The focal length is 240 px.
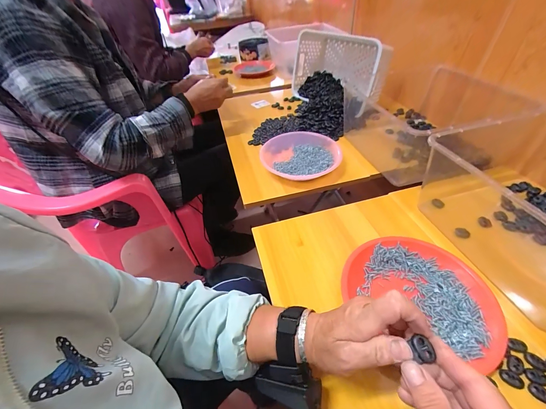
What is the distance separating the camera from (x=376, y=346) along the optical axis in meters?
0.21

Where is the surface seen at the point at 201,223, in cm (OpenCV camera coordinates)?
(-23.5, 6.1, 80.0)

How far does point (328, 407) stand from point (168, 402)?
0.17 m

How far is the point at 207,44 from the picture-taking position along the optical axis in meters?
1.07

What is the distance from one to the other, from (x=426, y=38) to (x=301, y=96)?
451 mm

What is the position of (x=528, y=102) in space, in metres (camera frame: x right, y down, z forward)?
(0.529, -0.212, 0.508)

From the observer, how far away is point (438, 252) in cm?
38.5

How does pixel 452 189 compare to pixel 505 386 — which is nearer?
pixel 505 386

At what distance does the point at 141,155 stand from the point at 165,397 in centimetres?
45.6

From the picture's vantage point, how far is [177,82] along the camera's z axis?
71.8 cm

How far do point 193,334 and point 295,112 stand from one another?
72.9 centimetres

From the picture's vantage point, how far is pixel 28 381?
155mm

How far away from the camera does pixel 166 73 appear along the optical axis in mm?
947

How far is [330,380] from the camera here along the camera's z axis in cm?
29.8

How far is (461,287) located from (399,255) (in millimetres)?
87

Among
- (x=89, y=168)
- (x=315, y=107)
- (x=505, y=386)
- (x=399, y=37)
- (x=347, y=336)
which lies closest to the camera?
(x=347, y=336)

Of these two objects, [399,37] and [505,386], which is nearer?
[505,386]

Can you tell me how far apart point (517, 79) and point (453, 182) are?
0.24m

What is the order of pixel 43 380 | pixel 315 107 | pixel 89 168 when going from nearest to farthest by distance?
1. pixel 43 380
2. pixel 89 168
3. pixel 315 107

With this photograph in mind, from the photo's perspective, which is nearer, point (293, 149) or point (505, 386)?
point (505, 386)

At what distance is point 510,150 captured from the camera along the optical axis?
1.761 feet

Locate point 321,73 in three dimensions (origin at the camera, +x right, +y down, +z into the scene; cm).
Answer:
(17.9, -48.2, 89.8)

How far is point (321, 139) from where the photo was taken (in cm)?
64.4
